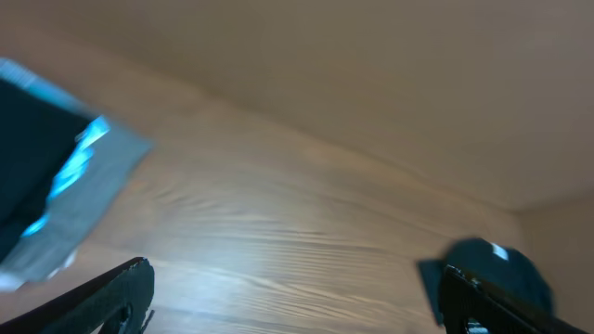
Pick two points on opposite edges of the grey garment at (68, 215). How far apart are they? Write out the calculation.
Real span ≈ 24.5 cm
Edges: (22, 278), (131, 133)
Apparent span = √((131 − 22)² + (278 − 133)²) = 181 px
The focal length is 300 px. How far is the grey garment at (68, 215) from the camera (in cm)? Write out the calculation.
Depth = focal length × real span ÷ apparent span = 300 × 24.5 ÷ 181 = 40.6 cm
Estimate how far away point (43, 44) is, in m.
0.563
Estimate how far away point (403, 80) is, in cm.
58.5
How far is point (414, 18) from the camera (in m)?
0.467
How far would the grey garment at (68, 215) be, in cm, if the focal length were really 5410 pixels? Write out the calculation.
Depth = focal length × real span ÷ apparent span = 5410 × 24.5 ÷ 181 = 732.3 cm
